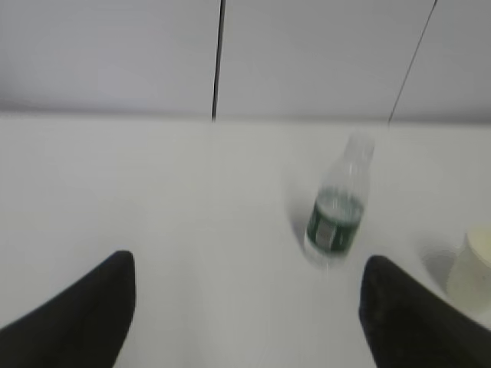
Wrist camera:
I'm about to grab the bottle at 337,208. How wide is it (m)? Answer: 0.056 metres
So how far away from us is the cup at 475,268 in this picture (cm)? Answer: 40.4 centimetres
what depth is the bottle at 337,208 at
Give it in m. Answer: 0.423 metres
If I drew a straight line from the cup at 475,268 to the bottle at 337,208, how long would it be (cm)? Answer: 15.4 centimetres
